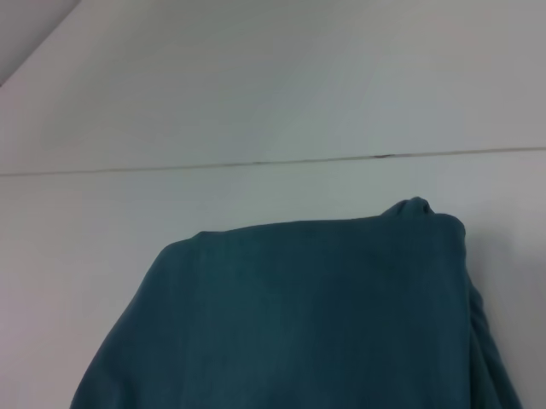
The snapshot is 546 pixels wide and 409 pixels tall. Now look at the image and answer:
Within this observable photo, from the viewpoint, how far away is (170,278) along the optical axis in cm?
33.6

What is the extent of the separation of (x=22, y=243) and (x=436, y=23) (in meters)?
0.437

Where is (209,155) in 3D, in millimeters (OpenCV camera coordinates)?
(-63, -47, 475)

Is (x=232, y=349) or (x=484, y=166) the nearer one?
(x=232, y=349)

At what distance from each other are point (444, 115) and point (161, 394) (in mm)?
271

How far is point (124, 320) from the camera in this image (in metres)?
0.338

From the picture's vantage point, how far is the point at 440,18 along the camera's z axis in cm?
46.7

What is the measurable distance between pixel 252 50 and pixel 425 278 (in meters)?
0.396

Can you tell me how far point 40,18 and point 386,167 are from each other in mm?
815

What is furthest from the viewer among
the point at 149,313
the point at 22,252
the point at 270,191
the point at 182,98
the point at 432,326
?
the point at 182,98

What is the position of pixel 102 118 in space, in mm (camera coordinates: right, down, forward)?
(-207, -104, 616)

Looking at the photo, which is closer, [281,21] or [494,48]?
[494,48]

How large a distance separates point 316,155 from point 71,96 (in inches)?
17.14

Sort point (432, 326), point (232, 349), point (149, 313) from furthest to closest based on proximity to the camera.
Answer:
point (149, 313) → point (232, 349) → point (432, 326)

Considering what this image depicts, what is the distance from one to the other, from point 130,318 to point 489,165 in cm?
25.2

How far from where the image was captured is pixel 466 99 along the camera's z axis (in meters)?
0.385

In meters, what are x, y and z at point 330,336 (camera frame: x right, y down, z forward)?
(0.026, 0.064, 0.256)

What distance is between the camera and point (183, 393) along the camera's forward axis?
28.3 centimetres

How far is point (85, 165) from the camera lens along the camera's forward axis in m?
0.557

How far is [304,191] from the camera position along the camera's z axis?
0.390m

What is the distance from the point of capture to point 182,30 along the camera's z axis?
69.4cm

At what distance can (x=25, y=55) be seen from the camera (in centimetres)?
91.4

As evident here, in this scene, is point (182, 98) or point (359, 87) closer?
point (359, 87)
